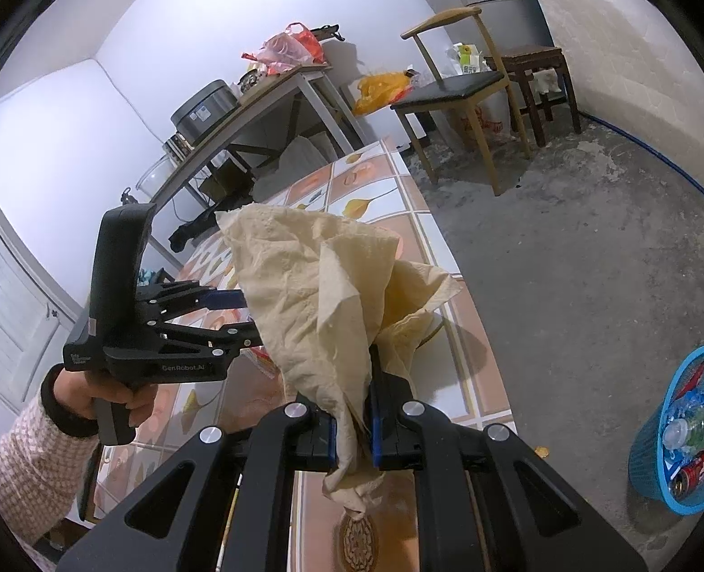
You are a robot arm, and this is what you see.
camera-to-spot at column 283, row 70 distance ... 752 mm
proximity winner the spot at column 453, row 117 vs the spot at column 274, row 180 ... The spot at column 453, row 117
camera range to the spot at column 185, row 315 ... 400 mm
measured depth of the spot at column 329, row 304 ... 84 mm
